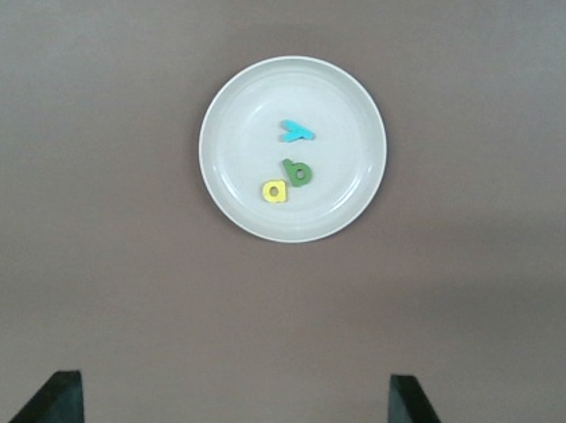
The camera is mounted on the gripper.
* **real distance the spot at (563,237) to the beige plate at (245,129) (inches):** 15.0
* **distance camera to the beige plate at (245,129) (inches):** 22.2
* **dist the spot at (424,341) to the spot at (301,157) (inches):** 10.3
* **the spot at (178,4) range from camera (inches):** 21.3
